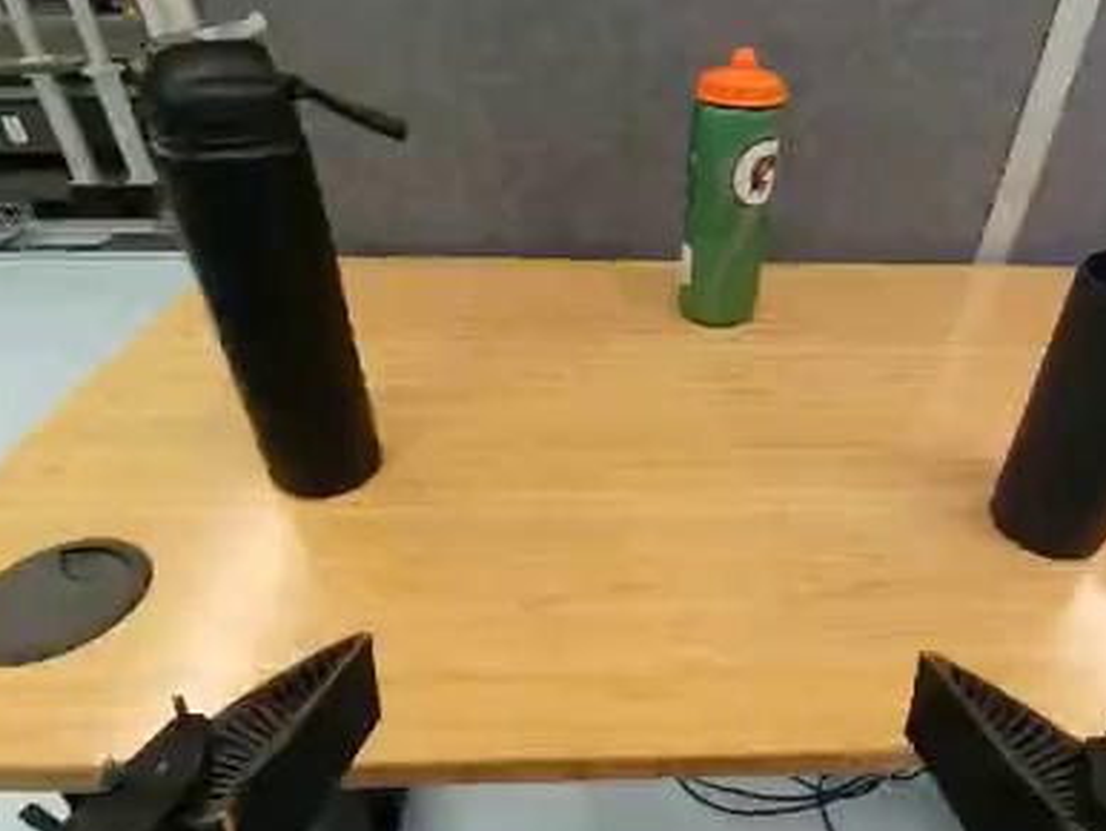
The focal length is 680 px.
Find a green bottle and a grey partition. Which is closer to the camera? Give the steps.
Green bottle: pixel (729, 193), depth ~ 57.3 cm
Grey partition: pixel (620, 21), depth ~ 64.9 cm
Depths: 57.3 < 64.9
Closer to the camera: green bottle
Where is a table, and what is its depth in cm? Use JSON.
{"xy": [620, 508], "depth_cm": 44.4}
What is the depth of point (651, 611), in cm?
37.8
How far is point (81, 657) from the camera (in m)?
0.34
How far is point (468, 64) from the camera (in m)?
0.67
